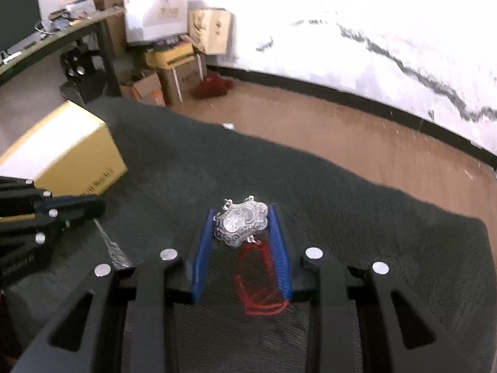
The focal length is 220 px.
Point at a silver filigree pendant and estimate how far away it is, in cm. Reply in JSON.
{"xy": [240, 223], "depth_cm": 11.8}
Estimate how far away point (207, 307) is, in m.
0.206
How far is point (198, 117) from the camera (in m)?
1.349
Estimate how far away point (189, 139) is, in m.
0.436
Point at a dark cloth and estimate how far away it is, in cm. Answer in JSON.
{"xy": [366, 210], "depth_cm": 28.5}
